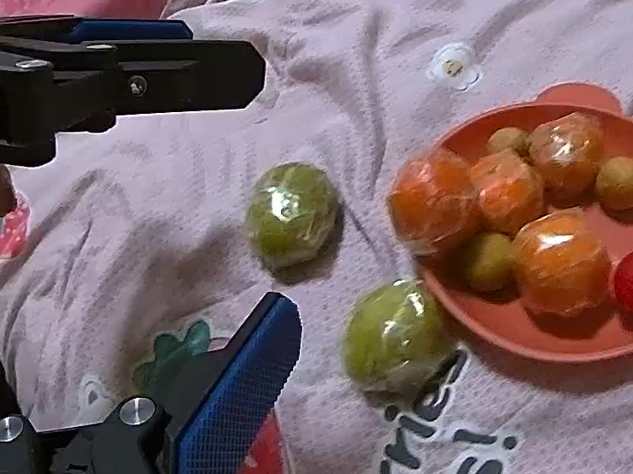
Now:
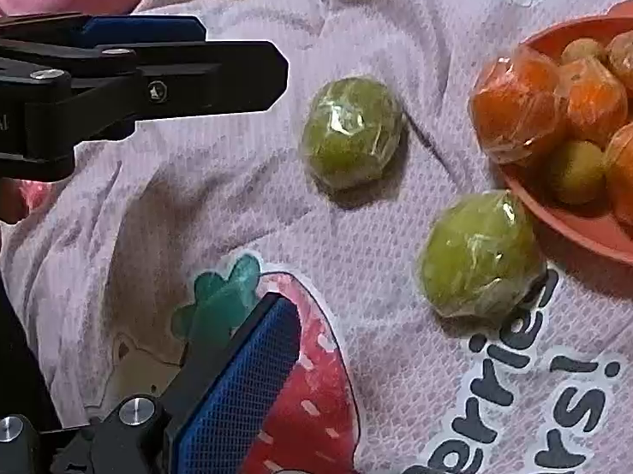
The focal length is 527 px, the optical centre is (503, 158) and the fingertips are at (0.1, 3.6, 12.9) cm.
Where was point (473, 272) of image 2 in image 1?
[383, 355]
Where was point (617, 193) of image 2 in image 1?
[521, 285]
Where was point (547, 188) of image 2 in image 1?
[459, 277]
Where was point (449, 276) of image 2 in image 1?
[364, 356]
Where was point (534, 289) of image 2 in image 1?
[444, 367]
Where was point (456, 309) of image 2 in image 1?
[370, 385]
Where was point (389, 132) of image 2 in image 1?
[322, 217]
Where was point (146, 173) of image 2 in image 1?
[113, 237]
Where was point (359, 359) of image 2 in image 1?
[291, 421]
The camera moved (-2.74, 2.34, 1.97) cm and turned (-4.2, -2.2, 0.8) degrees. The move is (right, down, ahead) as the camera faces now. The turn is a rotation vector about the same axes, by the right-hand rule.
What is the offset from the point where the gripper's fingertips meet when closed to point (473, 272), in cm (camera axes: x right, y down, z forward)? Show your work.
Match in image 1: (383, 355)
Lens distortion: too large to triangulate
Depth by eye ≈ 17.4 cm
Right of the camera = (x - centre x) × depth / focal length = (473 - 503) × 17.4 / 527 = -1.0 cm
Down from the camera = (y - centre y) × depth / focal length = (272 - 158) × 17.4 / 527 = 3.8 cm
From the fingertips = (right, down, depth) - fingertips = (-1.0, 3.8, 17.4) - (0.1, 3.6, 12.9) = (-1.1, 0.2, 4.5) cm
Between the fingers? no
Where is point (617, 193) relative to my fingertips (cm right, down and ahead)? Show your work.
Match in image 1: (521, 285)
Lens distortion: small
Without the rotation = (521, 285) rotated by (4.2, 2.2, -0.8) degrees = (542, 245)
Parallax in x = 542 - 617 = -75 px
Pixels from centre = 542 - 503 = 39 px
Depth = (focal length × move right - pixels from centre × move ahead) / parallax = (527 × (-2.74) - 39 × 1.97) / (-75) = (-1443.98 - 76.83) / (-75) = -1520.81 / (-75) = 20.3 cm
Right of the camera = (x - centre x) × depth / focal length = (617 - 503) × 20.3 / 527 = 4.4 cm
Down from the camera = (y - centre y) × depth / focal length = (193 - 158) × 20.3 / 527 = 1.3 cm
From the fingertips = (right, down, depth) - fingertips = (4.4, 1.3, 20.3) - (0.1, 3.6, 12.9) = (4.3, -2.3, 7.4) cm
Between the fingers? no
